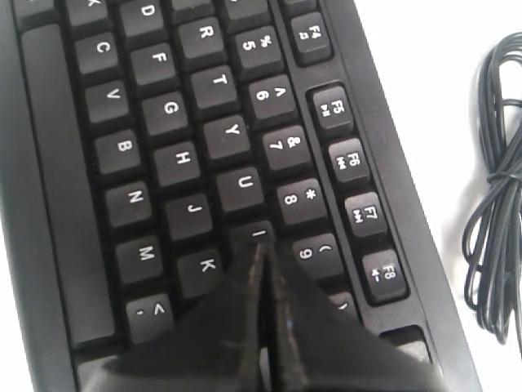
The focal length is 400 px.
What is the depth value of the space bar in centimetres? Roughly 14.0cm from the viewpoint.
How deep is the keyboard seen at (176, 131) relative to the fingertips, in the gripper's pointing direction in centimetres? It's 3.7cm.
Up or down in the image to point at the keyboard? Should be up.
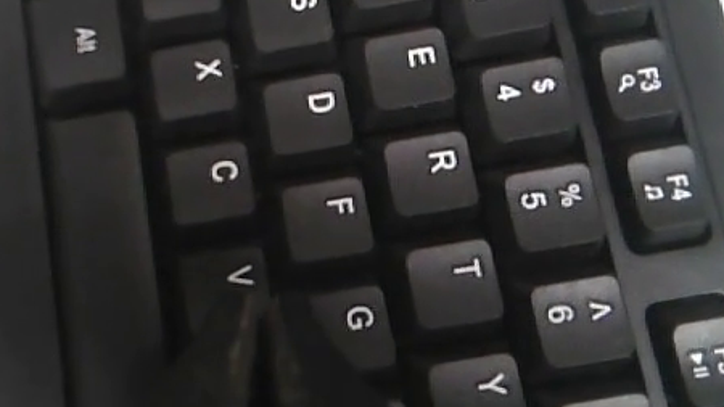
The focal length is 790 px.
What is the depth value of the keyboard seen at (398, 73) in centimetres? Roughly 13.9cm from the viewpoint.
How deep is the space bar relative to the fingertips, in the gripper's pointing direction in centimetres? It's 1.6cm.
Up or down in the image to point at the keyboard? Should be up.
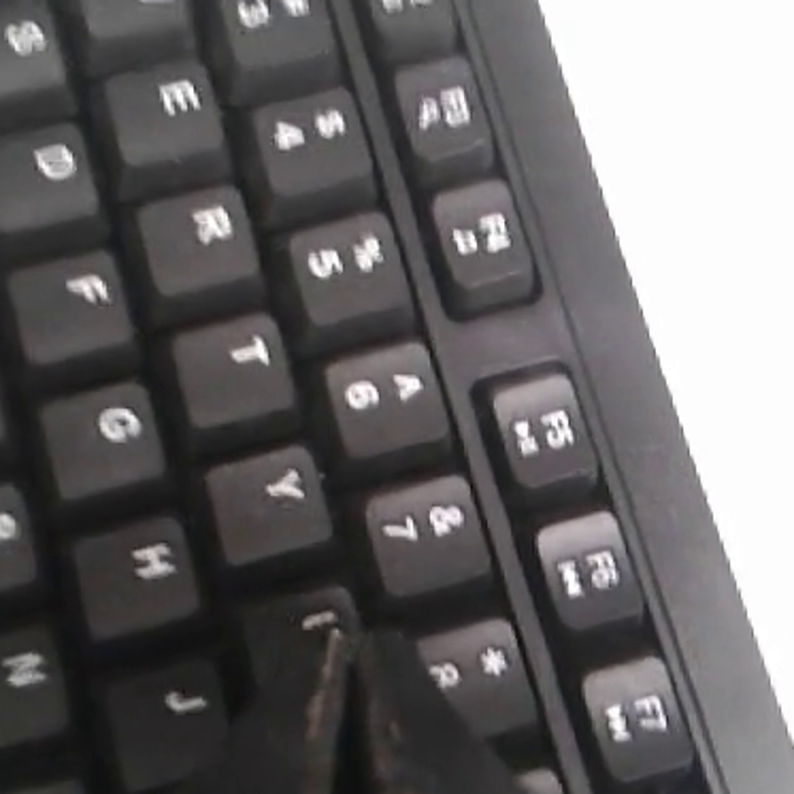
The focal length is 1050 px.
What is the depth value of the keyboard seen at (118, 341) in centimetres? Roughly 14.1cm from the viewpoint.
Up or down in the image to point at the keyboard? Should be up.
